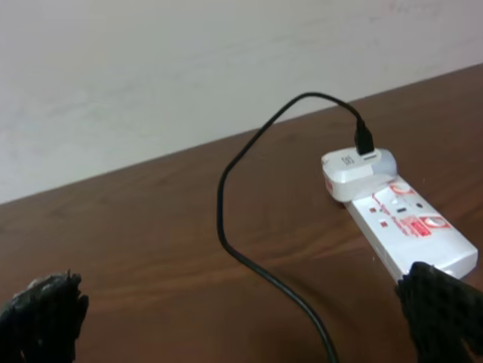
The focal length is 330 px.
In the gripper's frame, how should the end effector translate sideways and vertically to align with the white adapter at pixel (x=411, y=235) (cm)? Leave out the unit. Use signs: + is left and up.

[-14.6, -8.1]

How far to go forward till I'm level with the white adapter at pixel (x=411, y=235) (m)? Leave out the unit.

0.154

